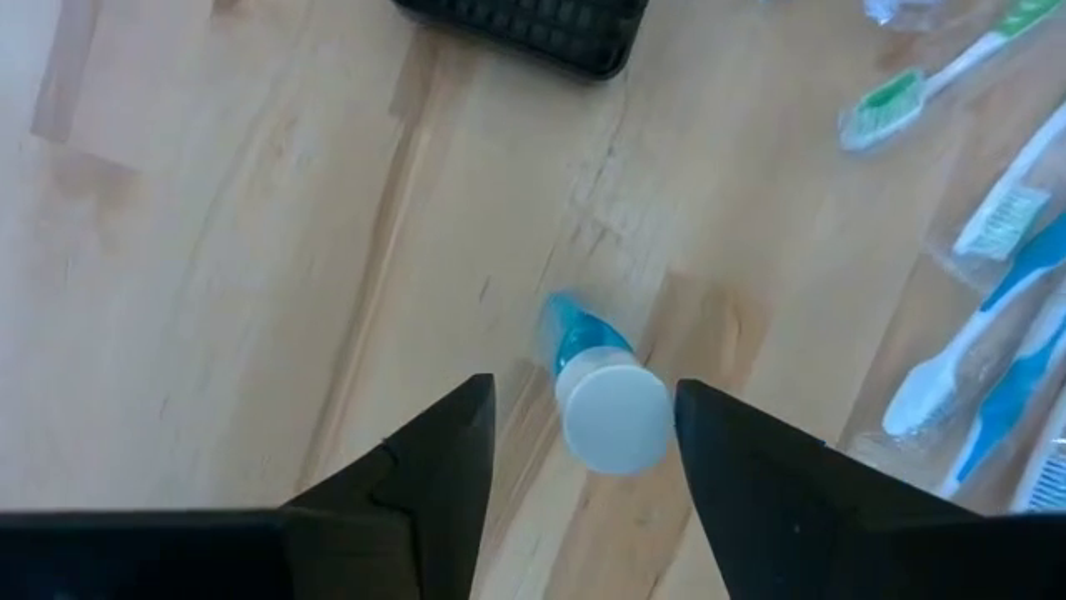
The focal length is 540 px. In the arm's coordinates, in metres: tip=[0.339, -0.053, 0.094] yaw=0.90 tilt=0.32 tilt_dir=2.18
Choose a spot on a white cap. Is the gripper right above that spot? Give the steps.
White cap: pixel (630, 434)
Going straight down, the gripper lands at: (545, 351)
Gap right in the picture ≈ 0.007 m
Gap up in the picture ≈ -0.006 m
Picture right, in the arm's axes = (cos(yaw), sin(yaw)) = (cos(0.90), sin(0.90)) = (0.622, 0.783)
Picture up, in the arm's axes = (-sin(yaw), cos(yaw)) = (-0.783, 0.622)
Move = gap right * picture right + gap up * picture up = 0.007 * (0.622, 0.783) + (-0.006) * (-0.783, 0.622) = (0.009, 0.002) m
New position = tip + move = (0.339, -0.053) + (0.009, 0.002) = (0.348, -0.051) m
Length of the move = sqrt(0.009^2 + 0.002^2) = 0.009 m
Lined up (within 0.02 m)? 0.009 < 0.02, so yes
